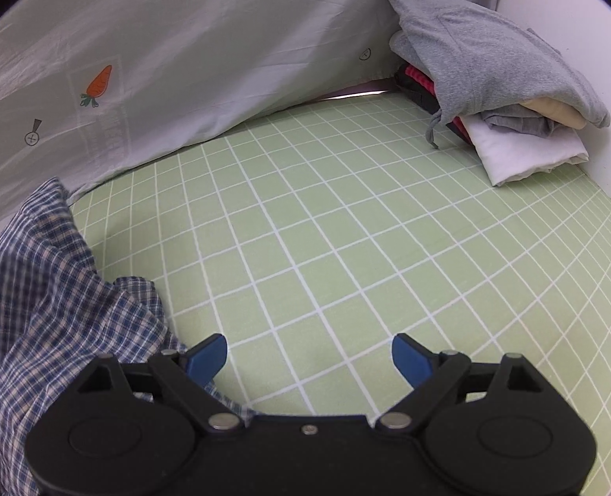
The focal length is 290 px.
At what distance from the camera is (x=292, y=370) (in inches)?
7.74

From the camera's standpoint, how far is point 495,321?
21.1 centimetres

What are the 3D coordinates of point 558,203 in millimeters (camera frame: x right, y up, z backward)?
(358, 71, -305)

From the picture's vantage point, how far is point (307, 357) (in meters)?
0.202

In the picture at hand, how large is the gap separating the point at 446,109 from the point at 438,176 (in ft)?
0.281

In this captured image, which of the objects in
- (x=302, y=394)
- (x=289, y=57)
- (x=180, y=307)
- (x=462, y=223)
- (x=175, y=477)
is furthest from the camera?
(x=289, y=57)

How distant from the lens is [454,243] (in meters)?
0.265

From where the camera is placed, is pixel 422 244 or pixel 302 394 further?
pixel 422 244

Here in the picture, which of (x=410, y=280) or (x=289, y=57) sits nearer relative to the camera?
(x=410, y=280)

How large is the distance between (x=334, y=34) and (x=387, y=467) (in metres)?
0.461

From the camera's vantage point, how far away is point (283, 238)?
0.893 ft

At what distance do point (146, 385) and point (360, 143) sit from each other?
0.372 metres

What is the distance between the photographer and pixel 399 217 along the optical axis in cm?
28.8

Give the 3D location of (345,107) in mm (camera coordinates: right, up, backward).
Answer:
(64, 234, -451)

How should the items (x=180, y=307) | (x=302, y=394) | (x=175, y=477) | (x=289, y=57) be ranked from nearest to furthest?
1. (x=175, y=477)
2. (x=302, y=394)
3. (x=180, y=307)
4. (x=289, y=57)

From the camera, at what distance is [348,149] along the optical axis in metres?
0.367

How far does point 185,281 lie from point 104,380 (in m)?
0.183

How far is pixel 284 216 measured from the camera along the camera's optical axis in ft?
0.948

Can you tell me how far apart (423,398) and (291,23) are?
42.8 cm

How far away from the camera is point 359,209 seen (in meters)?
0.295

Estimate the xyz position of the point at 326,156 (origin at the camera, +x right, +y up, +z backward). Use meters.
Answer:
(0.025, 0.113, -0.357)

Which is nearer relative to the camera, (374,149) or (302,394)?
(302,394)

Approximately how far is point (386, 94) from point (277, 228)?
0.385m
